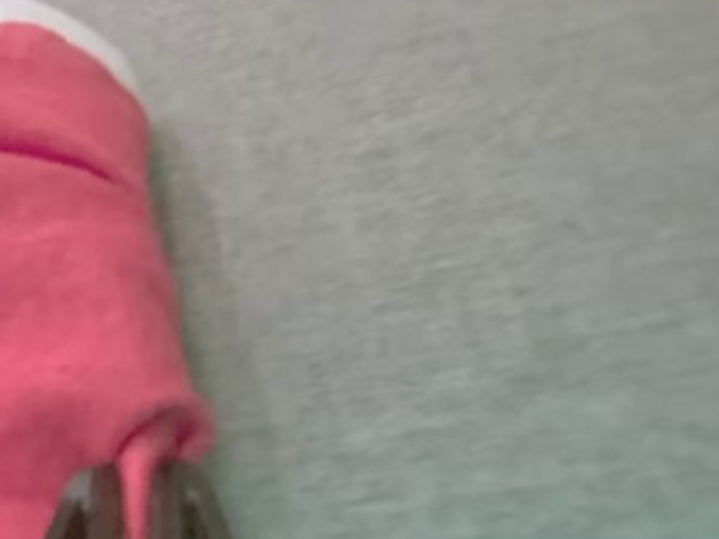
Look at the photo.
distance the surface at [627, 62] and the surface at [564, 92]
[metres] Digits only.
0.011
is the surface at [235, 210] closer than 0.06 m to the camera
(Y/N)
N
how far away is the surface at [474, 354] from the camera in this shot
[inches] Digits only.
4.7
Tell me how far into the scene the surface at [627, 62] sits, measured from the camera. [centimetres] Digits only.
15.6
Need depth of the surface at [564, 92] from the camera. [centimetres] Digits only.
15.3
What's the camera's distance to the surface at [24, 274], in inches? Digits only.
4.4
